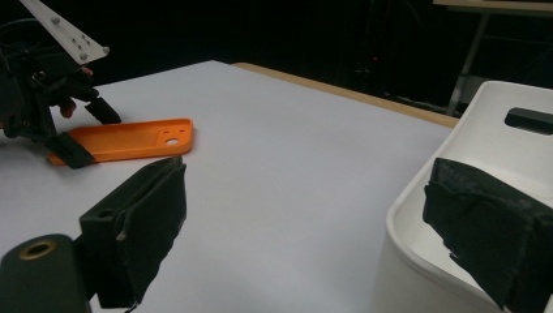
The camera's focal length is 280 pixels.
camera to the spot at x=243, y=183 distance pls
From where the picture was taken, the spot at x=243, y=183 is about 289 mm away.

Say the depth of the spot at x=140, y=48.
The photo places the spot at x=140, y=48 at a depth of 1055 mm.

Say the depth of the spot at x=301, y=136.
Seen from the camera, the spot at x=301, y=136 lies at a depth of 375 mm.

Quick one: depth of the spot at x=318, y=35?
The spot at x=318, y=35 is at a depth of 1516 mm.

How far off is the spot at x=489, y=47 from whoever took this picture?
Relative to the camera, the spot at x=489, y=47 sits at a depth of 1427 mm.

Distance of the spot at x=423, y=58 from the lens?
Looking through the camera, the spot at x=423, y=58 is about 1702 mm away.

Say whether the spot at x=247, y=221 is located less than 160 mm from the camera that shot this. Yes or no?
no

